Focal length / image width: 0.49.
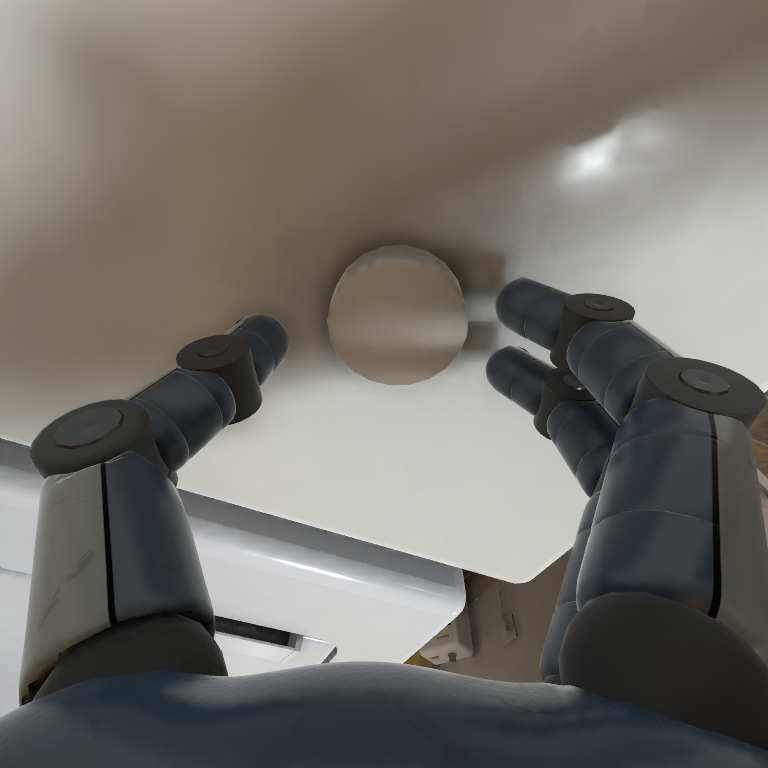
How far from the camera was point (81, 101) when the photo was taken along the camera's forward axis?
0.114 m

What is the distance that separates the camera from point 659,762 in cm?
2.8

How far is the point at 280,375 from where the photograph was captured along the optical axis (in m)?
0.166

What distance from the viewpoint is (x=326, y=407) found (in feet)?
0.576

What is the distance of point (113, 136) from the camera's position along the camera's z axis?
0.119 m

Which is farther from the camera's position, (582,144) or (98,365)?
(98,365)

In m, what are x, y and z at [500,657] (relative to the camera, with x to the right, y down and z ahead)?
(0.461, 1.083, 1.575)

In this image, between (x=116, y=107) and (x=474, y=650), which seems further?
(x=474, y=650)

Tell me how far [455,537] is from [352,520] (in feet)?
0.196

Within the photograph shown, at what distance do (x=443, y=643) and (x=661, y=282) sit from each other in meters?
1.901

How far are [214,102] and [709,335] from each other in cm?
18.5

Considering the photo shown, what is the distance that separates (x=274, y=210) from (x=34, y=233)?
8.4cm

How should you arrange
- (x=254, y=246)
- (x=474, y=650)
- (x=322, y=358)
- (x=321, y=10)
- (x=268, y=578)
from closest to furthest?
1. (x=321, y=10)
2. (x=254, y=246)
3. (x=322, y=358)
4. (x=268, y=578)
5. (x=474, y=650)

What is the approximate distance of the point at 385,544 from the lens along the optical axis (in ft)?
0.769

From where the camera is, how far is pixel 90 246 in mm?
138

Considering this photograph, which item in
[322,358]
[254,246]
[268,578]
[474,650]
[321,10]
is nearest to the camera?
[321,10]

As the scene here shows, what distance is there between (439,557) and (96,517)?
0.695 feet

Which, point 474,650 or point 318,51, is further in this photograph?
point 474,650

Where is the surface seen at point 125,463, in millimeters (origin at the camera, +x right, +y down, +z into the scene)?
(-46, 14, 71)

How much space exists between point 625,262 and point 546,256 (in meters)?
0.027

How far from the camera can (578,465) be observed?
0.096m

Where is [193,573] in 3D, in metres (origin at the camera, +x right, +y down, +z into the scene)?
(-0.029, 0.029, 0.060)

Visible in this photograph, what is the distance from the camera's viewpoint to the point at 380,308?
130 millimetres
